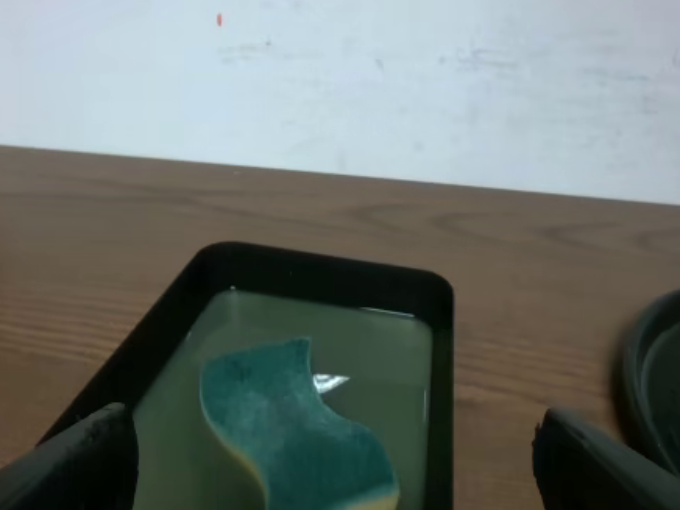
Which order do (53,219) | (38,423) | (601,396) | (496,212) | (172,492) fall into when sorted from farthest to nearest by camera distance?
(496,212)
(53,219)
(601,396)
(38,423)
(172,492)

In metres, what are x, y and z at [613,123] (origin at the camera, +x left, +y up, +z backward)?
(-0.299, 0.143, -0.551)

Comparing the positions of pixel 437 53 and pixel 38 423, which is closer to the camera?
pixel 38 423

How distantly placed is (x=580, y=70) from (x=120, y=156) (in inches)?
21.19

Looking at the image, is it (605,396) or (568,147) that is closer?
(605,396)

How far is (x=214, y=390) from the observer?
27.5 cm

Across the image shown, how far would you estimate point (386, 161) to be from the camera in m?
0.590

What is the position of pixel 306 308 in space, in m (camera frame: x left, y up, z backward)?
(0.025, -0.040, -0.384)

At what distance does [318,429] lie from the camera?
0.257 m

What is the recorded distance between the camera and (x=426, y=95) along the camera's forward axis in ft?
1.794

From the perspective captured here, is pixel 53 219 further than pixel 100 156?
No

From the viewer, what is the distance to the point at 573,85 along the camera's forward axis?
20.91 inches

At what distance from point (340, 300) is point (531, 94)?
0.327 metres

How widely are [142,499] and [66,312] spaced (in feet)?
0.585

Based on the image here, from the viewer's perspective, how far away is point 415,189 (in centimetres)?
58.3

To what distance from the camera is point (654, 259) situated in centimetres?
47.8

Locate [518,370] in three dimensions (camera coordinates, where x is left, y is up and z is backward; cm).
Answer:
(-12.1, -7.8, -34.3)

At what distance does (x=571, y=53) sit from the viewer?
51.6 cm

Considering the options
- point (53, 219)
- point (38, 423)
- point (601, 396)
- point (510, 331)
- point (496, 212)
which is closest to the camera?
point (38, 423)

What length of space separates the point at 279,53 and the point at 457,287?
0.314m

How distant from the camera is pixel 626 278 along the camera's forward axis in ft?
1.473

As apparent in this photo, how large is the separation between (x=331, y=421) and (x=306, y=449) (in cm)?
2.4

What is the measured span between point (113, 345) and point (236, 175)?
296 mm
